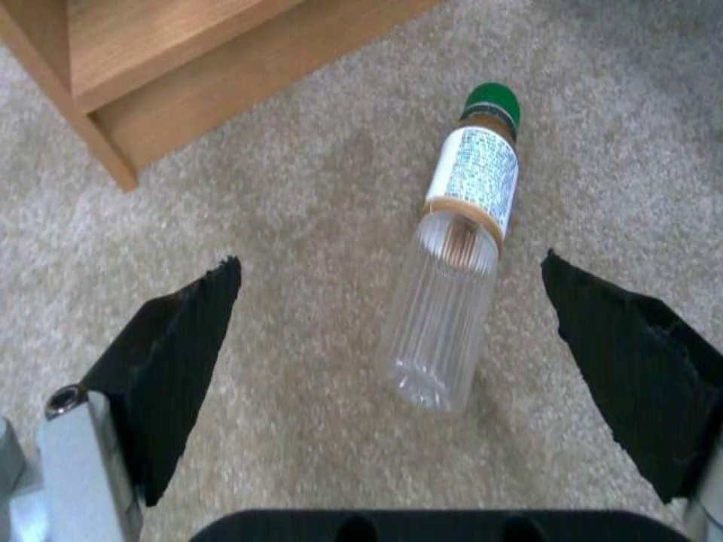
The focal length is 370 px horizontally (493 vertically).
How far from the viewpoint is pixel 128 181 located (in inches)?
12.15

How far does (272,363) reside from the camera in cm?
24.4

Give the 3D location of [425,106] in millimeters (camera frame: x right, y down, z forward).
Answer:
(53, -106, 315)

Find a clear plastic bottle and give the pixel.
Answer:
(452,293)

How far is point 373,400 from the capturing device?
0.748 feet

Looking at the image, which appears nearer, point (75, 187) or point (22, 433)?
point (22, 433)

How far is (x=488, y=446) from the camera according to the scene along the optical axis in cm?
21.1

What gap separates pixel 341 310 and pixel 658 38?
1.048 ft

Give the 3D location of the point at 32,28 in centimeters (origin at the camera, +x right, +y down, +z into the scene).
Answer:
(-20.9, -11.6, 23.4)

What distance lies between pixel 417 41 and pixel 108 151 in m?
0.274

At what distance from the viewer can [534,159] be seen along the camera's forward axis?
11.08 inches

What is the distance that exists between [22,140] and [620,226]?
0.507 m

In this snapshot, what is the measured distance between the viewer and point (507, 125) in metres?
0.242

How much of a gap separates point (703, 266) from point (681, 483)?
22.7 cm

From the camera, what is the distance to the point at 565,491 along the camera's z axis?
0.655ft

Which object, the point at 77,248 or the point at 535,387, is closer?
the point at 535,387

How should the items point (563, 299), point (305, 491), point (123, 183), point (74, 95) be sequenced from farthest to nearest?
point (123, 183), point (74, 95), point (305, 491), point (563, 299)

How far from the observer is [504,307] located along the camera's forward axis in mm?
240
